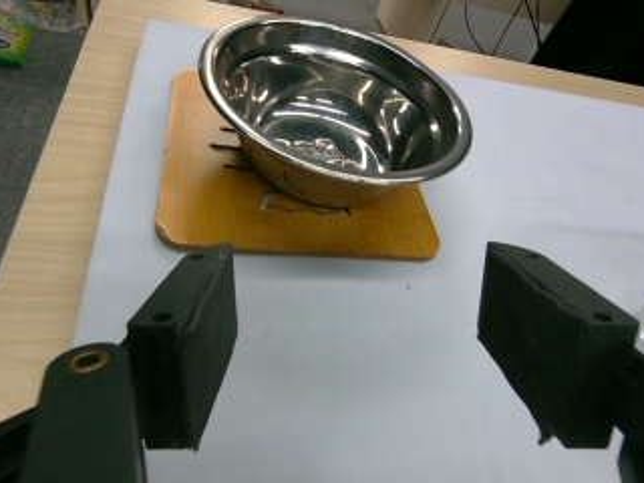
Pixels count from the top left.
To end up at the coaster at (222, 206), should the shiny metal bowl at (349, 119) be nudged left or right?
left
Given a maximum jaw aperture of 3 inches, is the shiny metal bowl at (349, 119) too wide to be grasped between the jaws? Yes or no?
Yes
What vertical direction in the picture is the shiny metal bowl at (349, 119) from the coaster at (222, 206), up or down?
up
